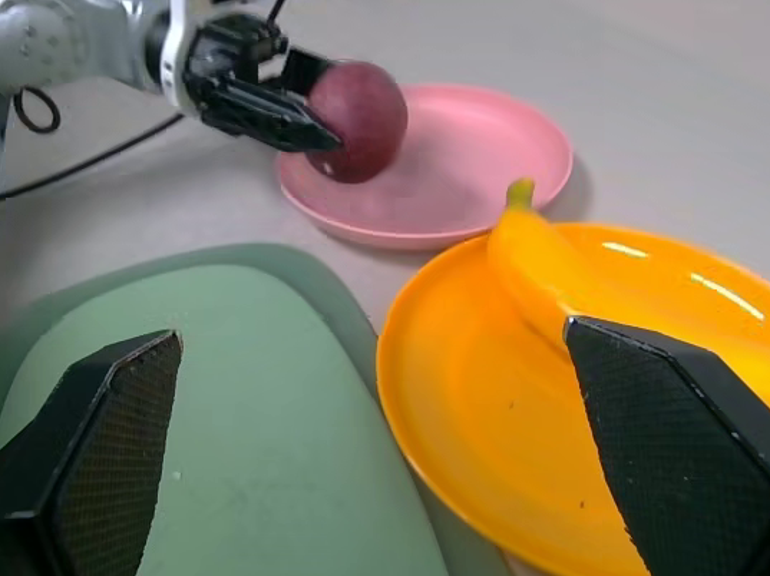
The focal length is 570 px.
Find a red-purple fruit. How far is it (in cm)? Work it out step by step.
Pixel: (357, 98)
Edges: (356, 183), (359, 62)
Span in the image = √((359 - 356)² + (183 - 62)²) = 121 px
Physical span ≈ 6.7 cm
Depth = focal length × physical span / span in the image = 570 × 6.7 / 121 = 31.6 cm
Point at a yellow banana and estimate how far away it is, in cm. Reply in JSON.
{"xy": [545, 275], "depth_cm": 26.7}
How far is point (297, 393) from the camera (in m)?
0.270
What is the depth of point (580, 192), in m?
0.366
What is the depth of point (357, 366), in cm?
28.0
